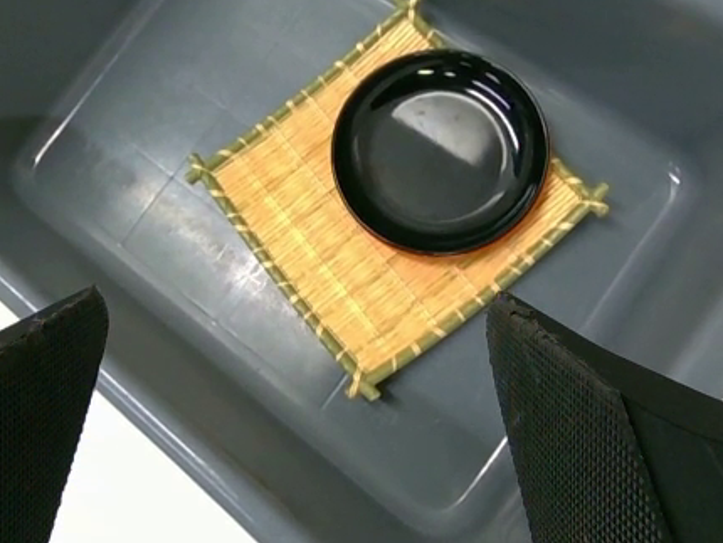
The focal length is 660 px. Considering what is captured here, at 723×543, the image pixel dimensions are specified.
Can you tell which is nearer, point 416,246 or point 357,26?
point 416,246

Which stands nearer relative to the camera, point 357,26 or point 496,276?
point 496,276

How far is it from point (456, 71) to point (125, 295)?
29.2 cm

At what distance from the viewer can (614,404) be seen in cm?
8.8

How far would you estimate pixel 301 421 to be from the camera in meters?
0.476

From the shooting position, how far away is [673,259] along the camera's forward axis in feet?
1.388

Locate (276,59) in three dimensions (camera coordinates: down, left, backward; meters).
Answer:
(-0.170, 0.068, -0.516)

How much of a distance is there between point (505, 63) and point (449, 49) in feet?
0.152

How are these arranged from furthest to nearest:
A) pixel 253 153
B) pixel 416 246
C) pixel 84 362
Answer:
pixel 253 153 > pixel 416 246 > pixel 84 362

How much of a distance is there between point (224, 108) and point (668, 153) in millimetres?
331

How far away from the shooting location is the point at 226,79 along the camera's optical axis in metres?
0.519

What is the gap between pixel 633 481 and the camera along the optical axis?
8.3 centimetres

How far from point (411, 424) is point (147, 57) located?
14.18 inches

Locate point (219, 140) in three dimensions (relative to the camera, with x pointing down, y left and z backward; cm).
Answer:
(-10.4, 11.3, -51.3)

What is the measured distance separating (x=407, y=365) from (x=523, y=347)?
1.162 ft

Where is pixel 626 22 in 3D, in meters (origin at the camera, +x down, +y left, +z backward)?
(-0.146, -0.155, -0.384)

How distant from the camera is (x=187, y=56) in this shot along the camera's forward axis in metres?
0.526

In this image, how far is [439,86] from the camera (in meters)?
0.480

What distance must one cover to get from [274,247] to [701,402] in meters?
0.419

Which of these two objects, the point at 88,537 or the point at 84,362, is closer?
the point at 84,362

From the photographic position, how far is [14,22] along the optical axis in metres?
0.449

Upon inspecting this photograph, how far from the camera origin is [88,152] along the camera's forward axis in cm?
52.3

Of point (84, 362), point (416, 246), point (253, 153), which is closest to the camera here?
point (84, 362)
